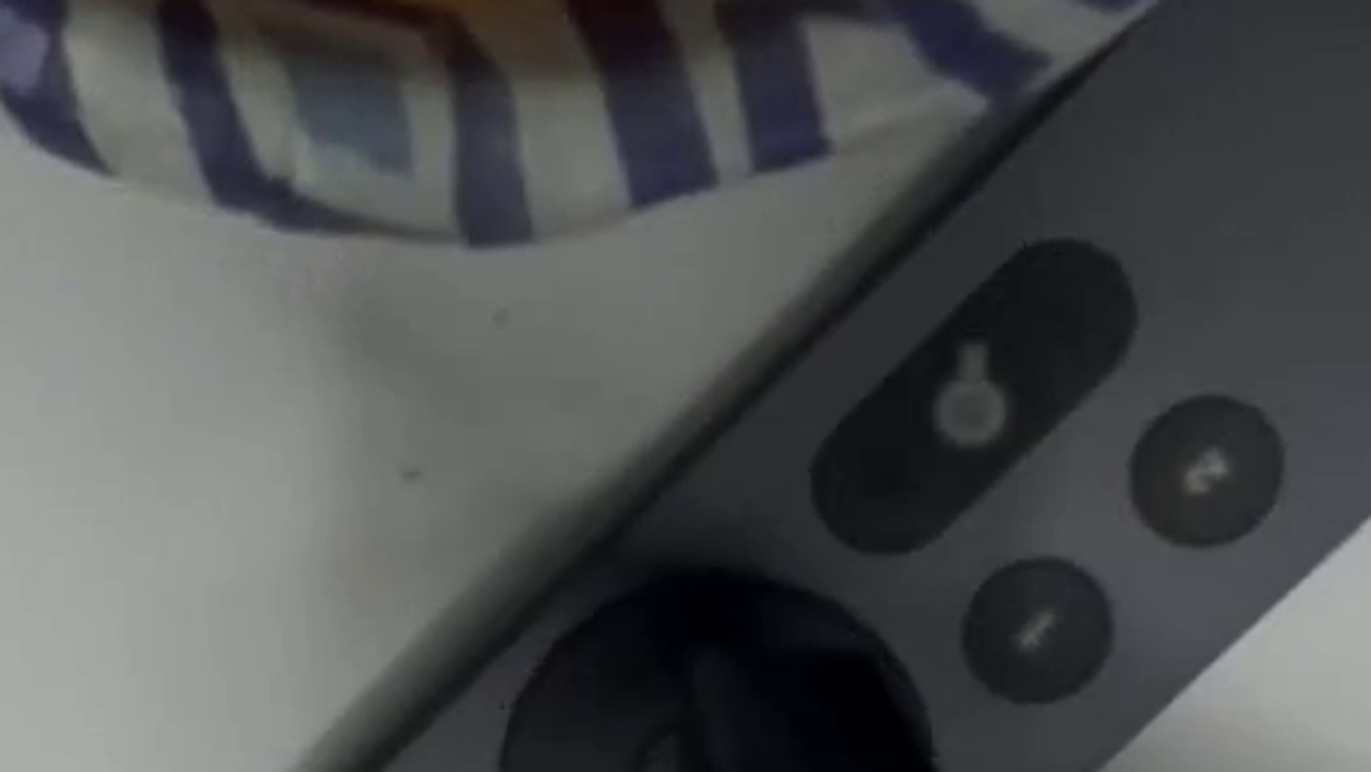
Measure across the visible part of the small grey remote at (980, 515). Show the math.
True size ≈ 4.7 cm
Edges: (809, 332), (1159, 708)
Size in the image = √((1159 - 809)² + (708 - 332)²) = 514 px
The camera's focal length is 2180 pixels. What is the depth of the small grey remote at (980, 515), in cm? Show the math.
Distance = focal length · true size / size in the image = 2180 · 4.7 / 514 = 19.9 cm
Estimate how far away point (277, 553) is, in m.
0.196
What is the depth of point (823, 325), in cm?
19.1
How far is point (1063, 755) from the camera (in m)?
0.197
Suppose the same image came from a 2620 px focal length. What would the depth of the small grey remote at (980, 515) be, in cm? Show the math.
Distance = focal length · true size / size in the image = 2620 · 4.7 / 514 = 24.0 cm
